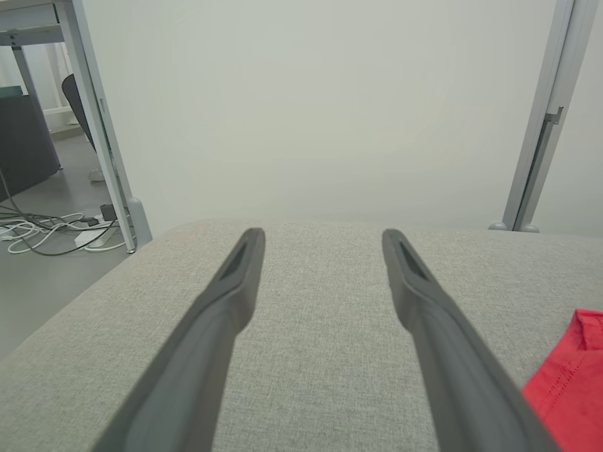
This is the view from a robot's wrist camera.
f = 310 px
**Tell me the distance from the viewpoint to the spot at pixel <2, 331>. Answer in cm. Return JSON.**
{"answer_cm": 83.9}

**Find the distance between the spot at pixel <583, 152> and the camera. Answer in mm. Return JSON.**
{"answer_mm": 548}

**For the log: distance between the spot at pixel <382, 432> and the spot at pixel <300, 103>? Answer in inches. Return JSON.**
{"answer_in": 24.3}

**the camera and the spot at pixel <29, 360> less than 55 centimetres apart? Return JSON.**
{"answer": true}

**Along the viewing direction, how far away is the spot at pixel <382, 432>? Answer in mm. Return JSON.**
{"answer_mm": 186}

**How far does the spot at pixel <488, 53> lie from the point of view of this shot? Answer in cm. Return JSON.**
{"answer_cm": 52.0}

